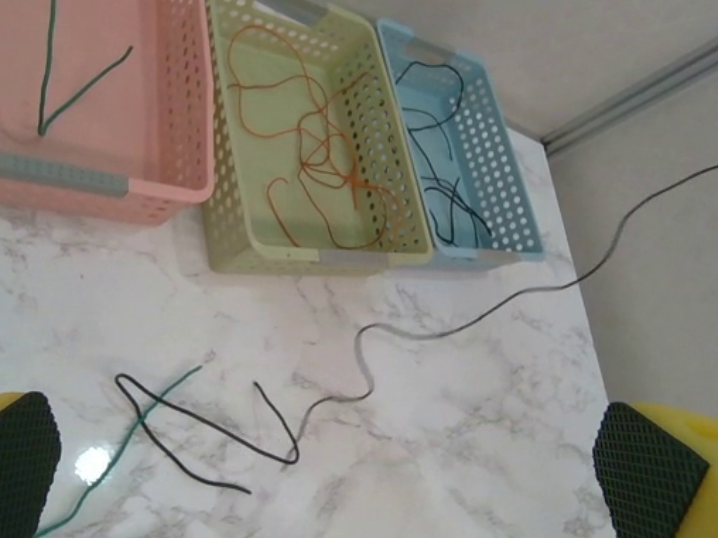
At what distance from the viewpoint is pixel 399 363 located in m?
0.585

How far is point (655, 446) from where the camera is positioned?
0.085 metres

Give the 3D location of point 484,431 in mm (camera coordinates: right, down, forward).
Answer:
(140, 183, 636)

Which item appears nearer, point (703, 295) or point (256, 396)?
point (256, 396)

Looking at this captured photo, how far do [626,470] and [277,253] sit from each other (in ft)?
1.148

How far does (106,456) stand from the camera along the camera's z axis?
14.62 inches

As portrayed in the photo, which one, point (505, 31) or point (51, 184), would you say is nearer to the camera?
point (51, 184)

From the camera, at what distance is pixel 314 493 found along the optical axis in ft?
1.537

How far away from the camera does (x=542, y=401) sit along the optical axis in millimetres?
727

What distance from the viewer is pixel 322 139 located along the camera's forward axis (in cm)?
61.8

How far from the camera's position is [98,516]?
35.6 cm

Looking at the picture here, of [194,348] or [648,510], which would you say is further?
[194,348]

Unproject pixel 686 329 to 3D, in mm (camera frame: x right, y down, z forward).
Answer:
(480, 89, 841)

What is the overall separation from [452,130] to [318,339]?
0.411 meters

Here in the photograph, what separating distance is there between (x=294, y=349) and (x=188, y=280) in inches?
4.57

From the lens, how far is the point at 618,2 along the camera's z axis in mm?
745

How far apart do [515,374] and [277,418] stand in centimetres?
35.9

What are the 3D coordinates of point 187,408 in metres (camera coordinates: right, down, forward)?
(-0.133, 0.108, 0.420)

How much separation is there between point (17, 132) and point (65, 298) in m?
0.135

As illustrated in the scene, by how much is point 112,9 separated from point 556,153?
81.0 cm

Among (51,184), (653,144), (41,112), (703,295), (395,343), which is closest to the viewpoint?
(51,184)

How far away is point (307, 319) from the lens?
52.5cm

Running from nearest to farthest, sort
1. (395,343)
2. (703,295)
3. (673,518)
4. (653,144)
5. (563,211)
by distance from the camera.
(673,518), (395,343), (703,295), (653,144), (563,211)
